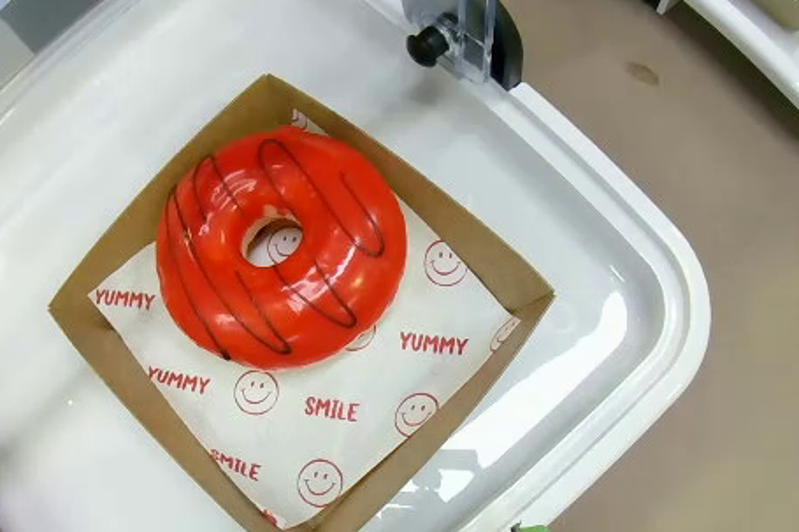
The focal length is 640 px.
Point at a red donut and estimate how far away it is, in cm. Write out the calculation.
Pixel: (292, 313)
Edge pixels: (179, 324), (377, 175)
Apparent size = √((377 - 179)² + (324 - 175)²) = 248 px
Actual size ≈ 8.9 cm
Depth = focal length · actual size / apparent size = 640 · 8.9 / 248 = 23.0 cm
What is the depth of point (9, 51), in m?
0.262
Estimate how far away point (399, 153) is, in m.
0.241
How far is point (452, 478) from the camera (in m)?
0.225
